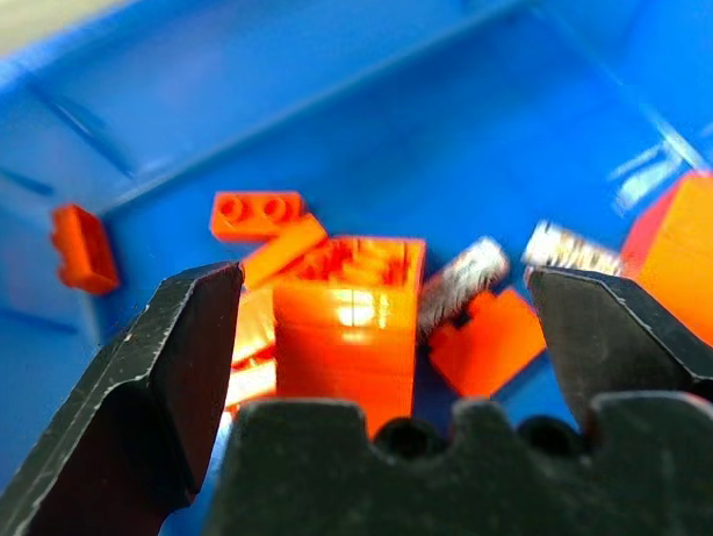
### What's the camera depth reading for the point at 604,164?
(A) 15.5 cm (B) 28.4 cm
A

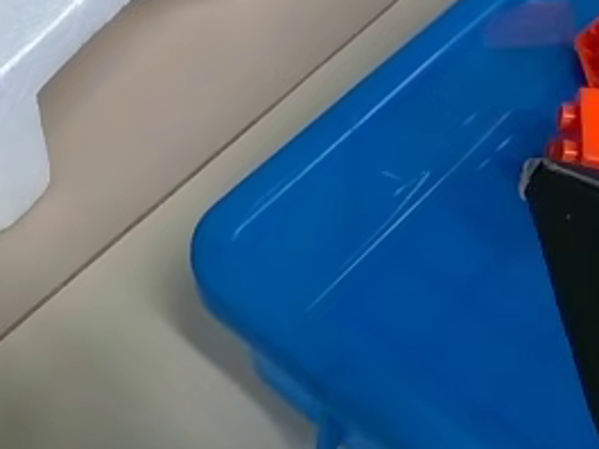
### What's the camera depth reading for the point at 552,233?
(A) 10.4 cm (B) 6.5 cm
A

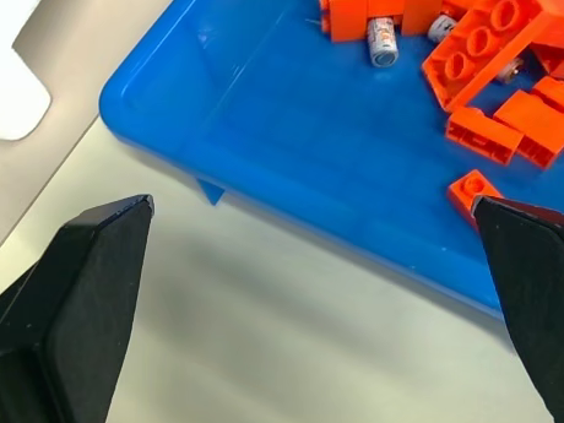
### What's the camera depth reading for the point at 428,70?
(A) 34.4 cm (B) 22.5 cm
B

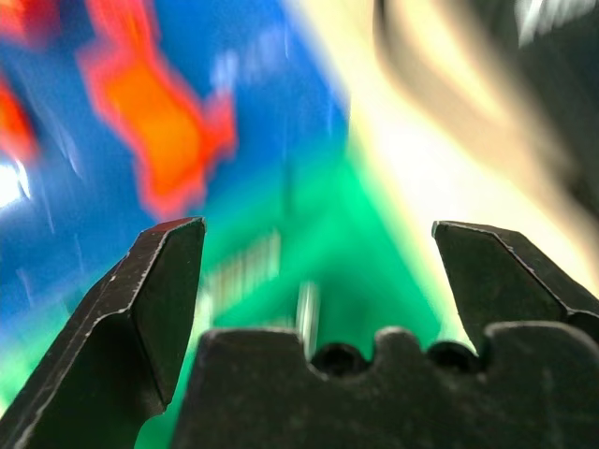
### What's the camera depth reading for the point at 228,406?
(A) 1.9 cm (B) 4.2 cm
B

